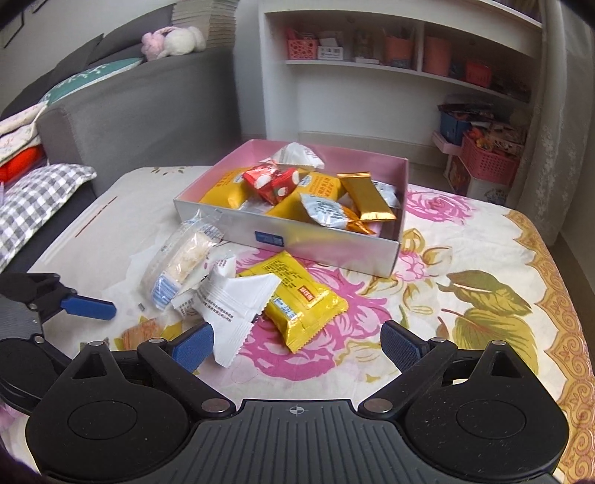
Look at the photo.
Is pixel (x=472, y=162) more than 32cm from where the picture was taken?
yes
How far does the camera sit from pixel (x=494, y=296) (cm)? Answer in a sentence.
The distance from the camera to pixel (x=494, y=296) comes out to 23.6cm.
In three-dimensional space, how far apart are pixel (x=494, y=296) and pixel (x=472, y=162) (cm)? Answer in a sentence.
Taking depth into account, pixel (x=494, y=296) and pixel (x=472, y=162) are 75.7cm apart.
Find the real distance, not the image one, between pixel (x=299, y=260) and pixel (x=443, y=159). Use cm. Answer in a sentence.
The segment joining pixel (x=299, y=260) and pixel (x=443, y=159) has a length of 115.5cm.
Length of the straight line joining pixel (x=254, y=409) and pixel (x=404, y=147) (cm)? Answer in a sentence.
The distance of pixel (x=254, y=409) from pixel (x=404, y=147) is about 129.5cm.
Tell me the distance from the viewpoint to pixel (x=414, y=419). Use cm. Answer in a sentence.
As far as I can tell, pixel (x=414, y=419) is 5.0cm from the camera.
